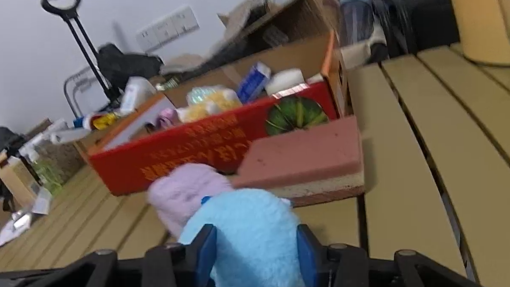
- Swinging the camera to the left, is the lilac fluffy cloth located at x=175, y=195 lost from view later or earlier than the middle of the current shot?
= later
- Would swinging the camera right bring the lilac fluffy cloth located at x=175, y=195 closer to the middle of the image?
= no
